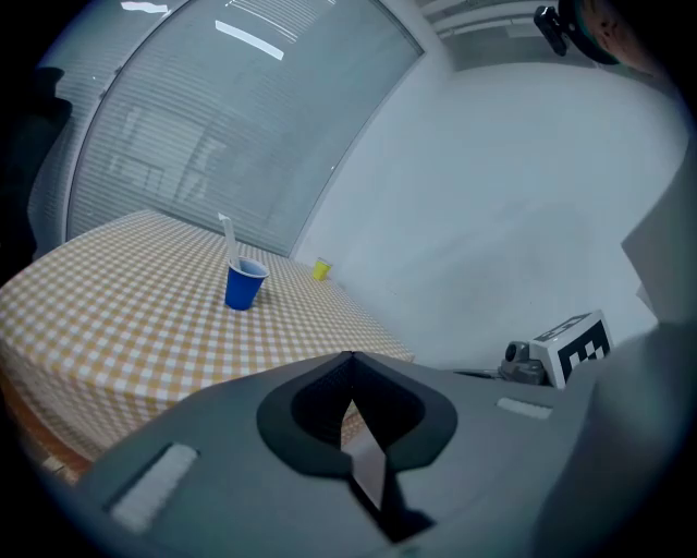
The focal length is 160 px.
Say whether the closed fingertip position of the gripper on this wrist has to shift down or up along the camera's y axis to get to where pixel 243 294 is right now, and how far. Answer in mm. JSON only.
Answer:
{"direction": "up", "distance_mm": 24}

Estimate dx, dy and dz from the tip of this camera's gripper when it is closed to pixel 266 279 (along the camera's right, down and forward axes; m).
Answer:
(-0.231, -0.046, 0.301)

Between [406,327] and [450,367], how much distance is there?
18.9cm

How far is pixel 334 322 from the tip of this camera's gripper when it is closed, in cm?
30.0

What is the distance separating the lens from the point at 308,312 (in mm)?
377

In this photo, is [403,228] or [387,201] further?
[387,201]

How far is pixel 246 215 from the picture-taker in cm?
56.2

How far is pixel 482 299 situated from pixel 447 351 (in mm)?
185

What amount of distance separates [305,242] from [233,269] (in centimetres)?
53.1

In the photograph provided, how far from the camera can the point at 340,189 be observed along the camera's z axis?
69.7 cm

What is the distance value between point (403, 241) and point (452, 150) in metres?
0.389

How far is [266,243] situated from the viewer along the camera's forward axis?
2.144 feet

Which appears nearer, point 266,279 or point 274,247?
point 266,279

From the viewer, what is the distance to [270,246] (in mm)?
670

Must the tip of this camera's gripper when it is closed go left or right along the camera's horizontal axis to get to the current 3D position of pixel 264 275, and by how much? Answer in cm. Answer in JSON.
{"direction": "left", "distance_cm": 15.9}

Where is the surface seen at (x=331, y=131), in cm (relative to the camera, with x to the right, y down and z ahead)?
(-7.8, -62.8, 57.1)

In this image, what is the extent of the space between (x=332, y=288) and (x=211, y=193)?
0.592 meters

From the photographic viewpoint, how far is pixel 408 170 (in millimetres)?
593

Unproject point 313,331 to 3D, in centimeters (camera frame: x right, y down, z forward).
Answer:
(-7.3, 11.0, 31.4)

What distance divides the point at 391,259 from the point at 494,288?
1.223ft

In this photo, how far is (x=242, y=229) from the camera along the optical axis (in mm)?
575

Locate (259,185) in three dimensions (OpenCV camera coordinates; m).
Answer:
(-0.348, -0.352, 0.542)

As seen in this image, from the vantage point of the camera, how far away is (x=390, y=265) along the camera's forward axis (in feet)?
2.090

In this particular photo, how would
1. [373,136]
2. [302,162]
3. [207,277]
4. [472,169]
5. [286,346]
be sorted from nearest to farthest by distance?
[286,346], [207,277], [472,169], [302,162], [373,136]

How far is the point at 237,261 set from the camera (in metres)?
0.219

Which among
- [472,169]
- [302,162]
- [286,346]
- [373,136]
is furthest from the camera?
[373,136]

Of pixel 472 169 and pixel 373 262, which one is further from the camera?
pixel 373 262
